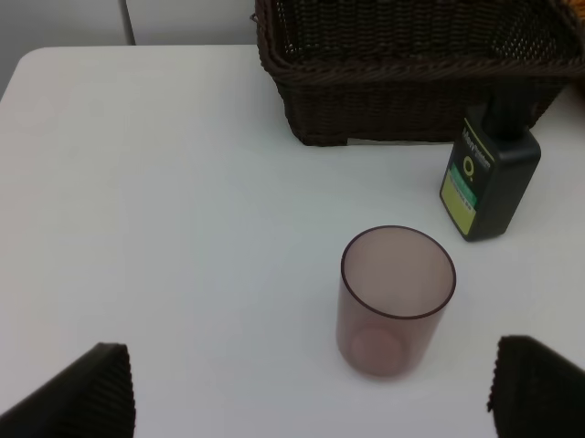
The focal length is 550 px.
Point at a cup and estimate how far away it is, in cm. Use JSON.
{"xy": [398, 277], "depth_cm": 38.1}
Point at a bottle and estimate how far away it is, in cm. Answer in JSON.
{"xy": [494, 159], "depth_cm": 39.3}
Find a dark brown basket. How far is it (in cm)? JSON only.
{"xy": [362, 68], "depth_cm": 45.2}
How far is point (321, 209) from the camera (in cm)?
48.3
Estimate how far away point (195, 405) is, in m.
0.365
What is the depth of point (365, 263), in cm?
36.8
